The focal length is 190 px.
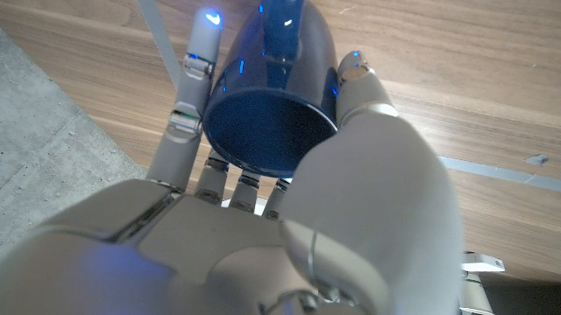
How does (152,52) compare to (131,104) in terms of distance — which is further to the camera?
(131,104)

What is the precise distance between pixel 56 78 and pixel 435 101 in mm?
500

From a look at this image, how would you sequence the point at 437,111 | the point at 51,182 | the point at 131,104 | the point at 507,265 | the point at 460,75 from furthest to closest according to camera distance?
the point at 507,265
the point at 51,182
the point at 131,104
the point at 437,111
the point at 460,75

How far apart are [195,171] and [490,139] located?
47.9cm

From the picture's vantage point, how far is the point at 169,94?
0.264 m

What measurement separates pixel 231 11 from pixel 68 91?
0.327 m

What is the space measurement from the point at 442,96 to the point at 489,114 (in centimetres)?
5.1

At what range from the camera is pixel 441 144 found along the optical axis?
0.229 m

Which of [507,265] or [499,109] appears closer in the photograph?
[499,109]

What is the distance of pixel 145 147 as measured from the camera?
407 millimetres

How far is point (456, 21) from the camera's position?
5.51 inches

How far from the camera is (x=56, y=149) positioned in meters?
0.328

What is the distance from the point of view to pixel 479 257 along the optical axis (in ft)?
1.714

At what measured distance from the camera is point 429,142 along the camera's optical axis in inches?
9.02

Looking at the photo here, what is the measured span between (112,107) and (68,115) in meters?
0.092

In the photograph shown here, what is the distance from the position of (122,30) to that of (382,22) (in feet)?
0.826

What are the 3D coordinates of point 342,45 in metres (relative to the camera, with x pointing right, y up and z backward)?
(0.057, 0.094, -0.168)

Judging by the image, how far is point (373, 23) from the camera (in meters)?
0.151

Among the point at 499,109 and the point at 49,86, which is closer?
the point at 499,109

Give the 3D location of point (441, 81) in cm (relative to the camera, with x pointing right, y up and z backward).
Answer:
(14.7, 6.7, -17.4)

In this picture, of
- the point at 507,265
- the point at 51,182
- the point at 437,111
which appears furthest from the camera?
the point at 507,265

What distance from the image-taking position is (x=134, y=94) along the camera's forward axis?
27.9 cm

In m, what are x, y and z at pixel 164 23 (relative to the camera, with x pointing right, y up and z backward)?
(-0.109, 0.125, -0.188)
